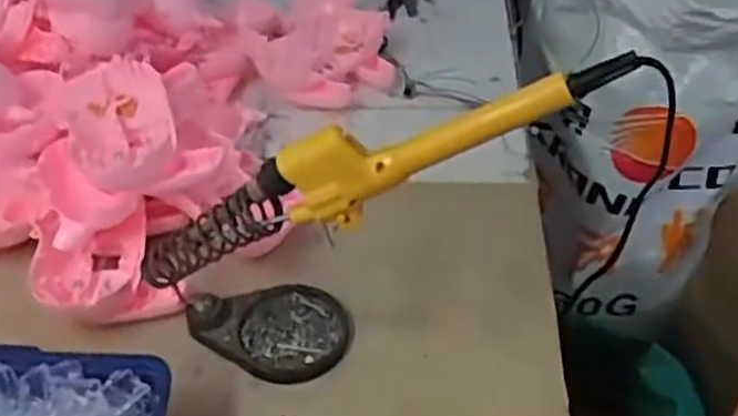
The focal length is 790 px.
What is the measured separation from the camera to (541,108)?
362 millimetres

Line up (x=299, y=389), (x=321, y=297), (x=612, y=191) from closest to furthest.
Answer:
(x=299, y=389)
(x=321, y=297)
(x=612, y=191)

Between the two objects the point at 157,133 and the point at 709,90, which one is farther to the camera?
the point at 709,90

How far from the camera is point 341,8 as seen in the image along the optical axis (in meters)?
0.716

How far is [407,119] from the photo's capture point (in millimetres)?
636

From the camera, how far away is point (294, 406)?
1.425ft

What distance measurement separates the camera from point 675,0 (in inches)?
27.07

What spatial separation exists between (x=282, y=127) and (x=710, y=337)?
51.0 cm

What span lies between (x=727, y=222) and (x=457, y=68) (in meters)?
0.393

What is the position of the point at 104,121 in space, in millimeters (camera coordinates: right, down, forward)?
(-175, -57, 522)

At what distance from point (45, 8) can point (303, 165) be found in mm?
291

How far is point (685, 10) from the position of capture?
26.79 inches

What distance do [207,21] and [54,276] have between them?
0.289 m

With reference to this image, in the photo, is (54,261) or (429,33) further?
(429,33)

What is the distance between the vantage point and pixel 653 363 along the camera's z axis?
84.7 centimetres

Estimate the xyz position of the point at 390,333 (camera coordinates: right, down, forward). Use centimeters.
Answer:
(1.3, 7.6, 47.9)

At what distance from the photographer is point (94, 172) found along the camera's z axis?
452 mm

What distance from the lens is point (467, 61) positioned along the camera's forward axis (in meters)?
0.687

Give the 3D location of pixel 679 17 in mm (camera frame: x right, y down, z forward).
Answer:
(269, -165, 683)

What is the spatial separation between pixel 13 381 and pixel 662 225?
70.0 centimetres

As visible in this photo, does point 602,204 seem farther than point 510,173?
Yes

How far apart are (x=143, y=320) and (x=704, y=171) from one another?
0.622m

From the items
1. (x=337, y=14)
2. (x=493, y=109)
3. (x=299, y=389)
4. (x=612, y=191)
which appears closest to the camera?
(x=493, y=109)
